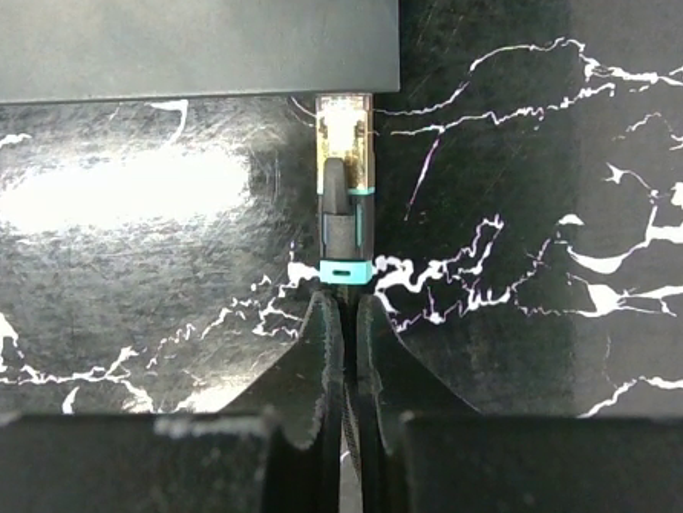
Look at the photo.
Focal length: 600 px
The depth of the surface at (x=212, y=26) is 11.7 cm.
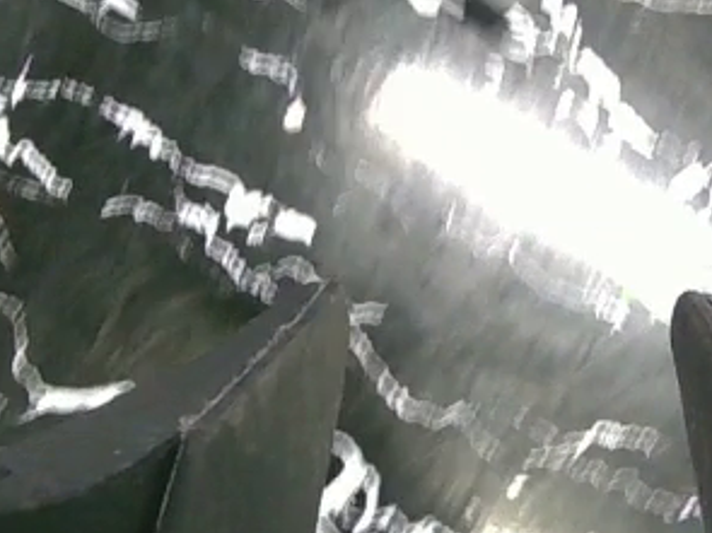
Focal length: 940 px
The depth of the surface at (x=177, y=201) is 28.6 cm.
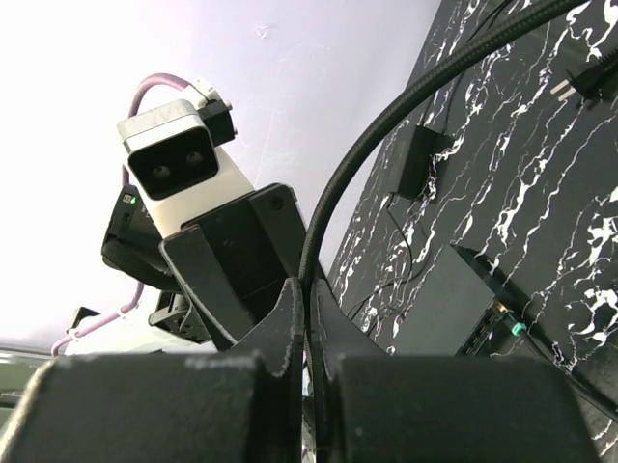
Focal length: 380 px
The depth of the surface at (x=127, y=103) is 69.0 cm.
